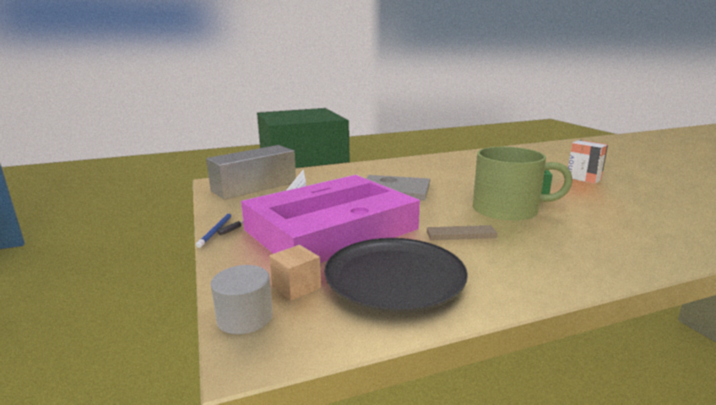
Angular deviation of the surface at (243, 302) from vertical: 0 deg
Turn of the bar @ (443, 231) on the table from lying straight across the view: 3 deg
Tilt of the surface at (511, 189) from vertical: 0 deg
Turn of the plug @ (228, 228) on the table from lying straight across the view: 58 deg
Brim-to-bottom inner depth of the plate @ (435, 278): 0.4 inches
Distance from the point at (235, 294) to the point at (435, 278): 7.5 inches
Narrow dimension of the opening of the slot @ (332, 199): 1.7 inches
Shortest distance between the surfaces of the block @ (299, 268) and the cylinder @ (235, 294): 0.8 inches
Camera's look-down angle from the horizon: 21 deg
